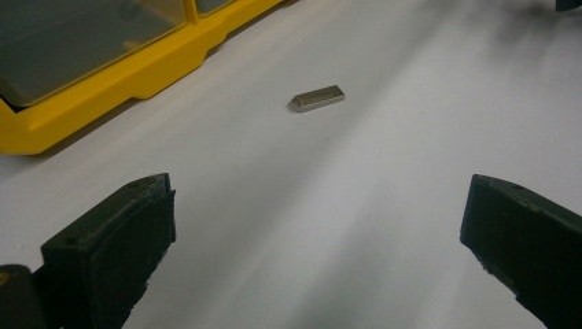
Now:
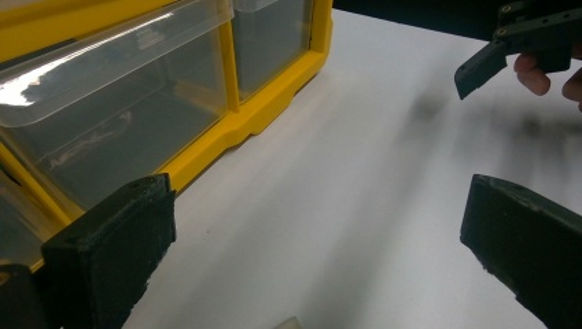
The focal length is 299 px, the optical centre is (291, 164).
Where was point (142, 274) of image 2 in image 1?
on the gripper
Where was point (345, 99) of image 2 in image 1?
out of view
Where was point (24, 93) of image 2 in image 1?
out of view
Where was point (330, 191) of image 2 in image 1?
[362, 35]
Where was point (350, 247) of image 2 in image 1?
[375, 65]
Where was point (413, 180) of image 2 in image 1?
[427, 35]
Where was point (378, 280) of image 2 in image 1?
[393, 81]
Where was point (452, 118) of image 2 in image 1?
[467, 2]
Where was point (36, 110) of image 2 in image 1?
out of view
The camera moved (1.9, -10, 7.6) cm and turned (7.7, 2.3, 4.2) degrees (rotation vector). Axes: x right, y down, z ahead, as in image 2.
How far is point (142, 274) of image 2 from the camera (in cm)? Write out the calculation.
In image 1: it moves with the camera, so can't triangulate
Depth by eye ≈ 7.2 cm
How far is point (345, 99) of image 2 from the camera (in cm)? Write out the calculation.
In image 1: out of view, so can't triangulate
Depth by eye ≈ 28.2 cm
